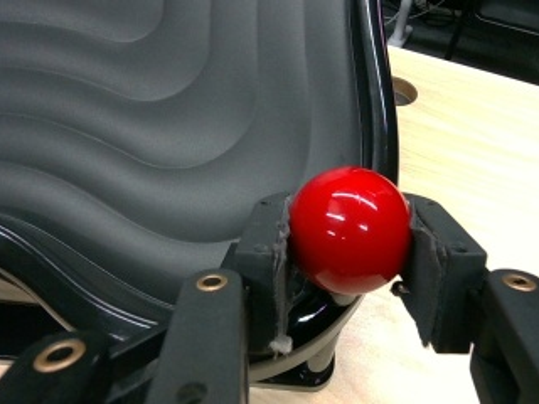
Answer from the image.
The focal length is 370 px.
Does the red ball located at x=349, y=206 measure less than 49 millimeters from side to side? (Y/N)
Y.
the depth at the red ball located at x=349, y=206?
About 0.089 meters.
